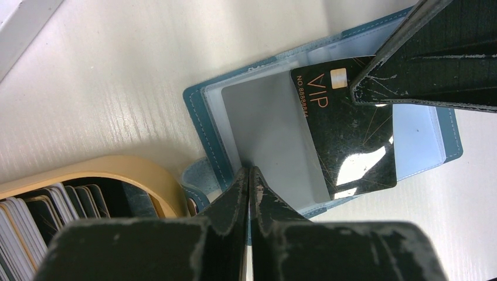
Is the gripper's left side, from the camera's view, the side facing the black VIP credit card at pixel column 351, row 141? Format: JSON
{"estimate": "no"}
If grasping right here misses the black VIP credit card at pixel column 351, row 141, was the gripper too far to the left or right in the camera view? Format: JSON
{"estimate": "left"}
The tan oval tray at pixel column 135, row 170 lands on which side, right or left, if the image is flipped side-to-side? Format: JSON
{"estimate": "right"}
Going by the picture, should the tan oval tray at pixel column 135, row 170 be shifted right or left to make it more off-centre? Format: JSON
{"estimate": "left"}
